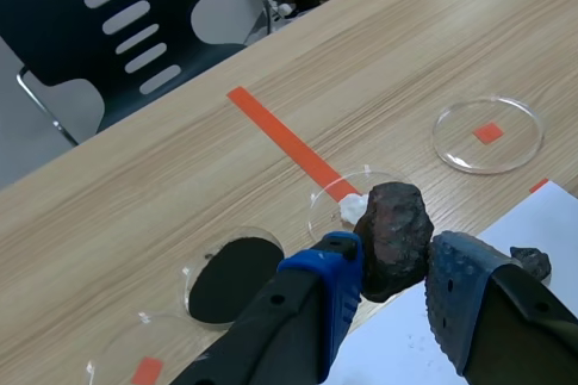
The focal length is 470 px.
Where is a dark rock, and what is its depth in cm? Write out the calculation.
Position in the image: (395, 228)
Opposite edges: (387, 182), (402, 290)
Size in pixels = sqrt((402 - 387)^2 + (290 - 182)^2) = 109 px
True size: about 3.5 cm
Distance from the camera = focal length * true size / size in pixels = 470 * 3.5 / 109 = 15.1 cm
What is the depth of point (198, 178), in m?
0.444
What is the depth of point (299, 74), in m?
0.510
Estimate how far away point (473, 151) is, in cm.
39.7
